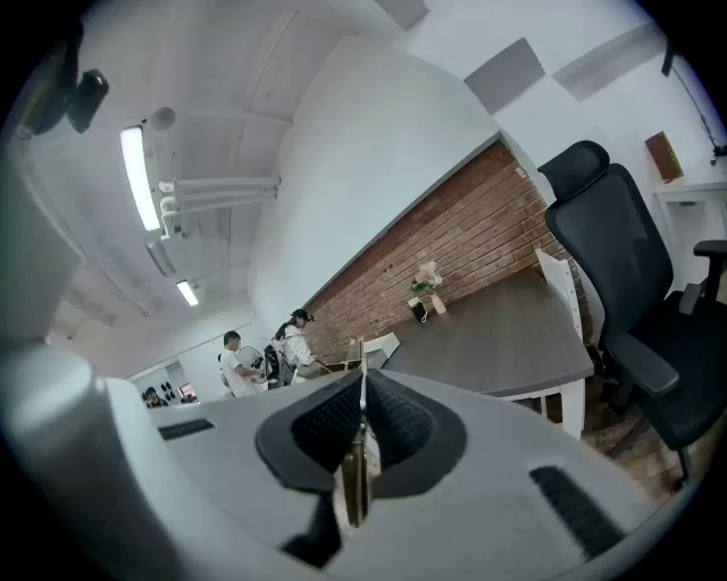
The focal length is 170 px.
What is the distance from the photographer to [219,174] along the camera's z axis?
140.7 centimetres

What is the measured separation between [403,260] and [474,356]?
0.873 metres

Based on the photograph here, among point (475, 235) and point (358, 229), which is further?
point (358, 229)

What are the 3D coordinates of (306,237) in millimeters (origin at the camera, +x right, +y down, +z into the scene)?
(-598, -490, 1688)

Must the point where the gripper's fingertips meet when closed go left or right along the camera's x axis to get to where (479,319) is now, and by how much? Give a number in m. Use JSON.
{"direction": "right", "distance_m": 0.488}

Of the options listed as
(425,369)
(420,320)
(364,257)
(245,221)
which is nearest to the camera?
(425,369)

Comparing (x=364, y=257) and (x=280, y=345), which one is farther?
(x=280, y=345)

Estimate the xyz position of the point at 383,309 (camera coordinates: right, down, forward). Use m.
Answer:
(0.171, 0.213, 1.488)

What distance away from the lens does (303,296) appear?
2.116 m

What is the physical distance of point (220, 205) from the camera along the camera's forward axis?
4.687ft

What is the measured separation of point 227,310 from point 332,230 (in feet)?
14.751

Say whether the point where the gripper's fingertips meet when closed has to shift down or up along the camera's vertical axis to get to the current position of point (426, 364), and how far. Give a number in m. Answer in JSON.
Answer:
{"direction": "down", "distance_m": 0.237}

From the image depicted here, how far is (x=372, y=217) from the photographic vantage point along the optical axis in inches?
44.16

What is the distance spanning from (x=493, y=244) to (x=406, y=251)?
1.849ft

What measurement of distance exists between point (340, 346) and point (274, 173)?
2374 mm

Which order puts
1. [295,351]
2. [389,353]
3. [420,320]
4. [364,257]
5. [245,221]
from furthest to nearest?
[245,221] → [295,351] → [364,257] → [420,320] → [389,353]

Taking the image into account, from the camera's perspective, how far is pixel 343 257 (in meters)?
1.420

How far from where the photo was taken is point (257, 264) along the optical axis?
303.1 cm

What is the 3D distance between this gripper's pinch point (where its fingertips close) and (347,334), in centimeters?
194.5

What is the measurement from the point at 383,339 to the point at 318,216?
1.196 metres

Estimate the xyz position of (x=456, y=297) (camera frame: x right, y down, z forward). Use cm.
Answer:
(60.6, 8.5, 104.7)

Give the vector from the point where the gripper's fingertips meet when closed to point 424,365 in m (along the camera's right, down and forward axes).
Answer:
(0.225, 0.241, 0.461)

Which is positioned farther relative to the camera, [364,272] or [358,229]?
[364,272]

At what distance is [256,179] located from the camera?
4.975 ft

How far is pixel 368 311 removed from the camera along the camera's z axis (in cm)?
161.4

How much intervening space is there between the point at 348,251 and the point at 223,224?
91.96 inches

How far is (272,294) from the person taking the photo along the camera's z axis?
2936 millimetres
